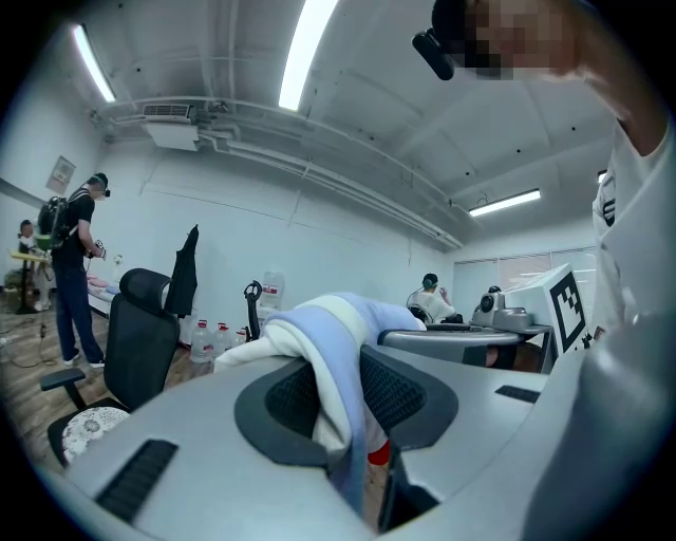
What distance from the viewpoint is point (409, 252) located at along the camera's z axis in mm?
3048

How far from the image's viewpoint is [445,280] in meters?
3.377

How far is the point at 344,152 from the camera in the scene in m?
2.002

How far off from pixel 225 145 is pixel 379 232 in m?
2.739

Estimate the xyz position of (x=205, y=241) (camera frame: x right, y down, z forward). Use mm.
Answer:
(-1733, -346, 1730)

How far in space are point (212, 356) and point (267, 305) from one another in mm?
943

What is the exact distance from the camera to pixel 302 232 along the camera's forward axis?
226.4cm

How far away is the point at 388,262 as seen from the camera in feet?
9.206

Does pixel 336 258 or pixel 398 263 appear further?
pixel 398 263

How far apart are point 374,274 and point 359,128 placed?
237.5 centimetres

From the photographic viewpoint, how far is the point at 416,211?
9.917 ft

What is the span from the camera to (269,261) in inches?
80.98

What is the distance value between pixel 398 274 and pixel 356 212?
1363 millimetres

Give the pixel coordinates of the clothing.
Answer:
(327, 355)

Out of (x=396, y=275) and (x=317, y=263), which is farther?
(x=396, y=275)

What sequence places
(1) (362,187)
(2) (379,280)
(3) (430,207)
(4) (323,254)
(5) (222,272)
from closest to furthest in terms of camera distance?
1. (5) (222,272)
2. (1) (362,187)
3. (4) (323,254)
4. (2) (379,280)
5. (3) (430,207)

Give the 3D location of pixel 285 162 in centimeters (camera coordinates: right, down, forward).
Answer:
(-67.2, -136.9, 179.4)

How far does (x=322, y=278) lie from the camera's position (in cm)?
232.6
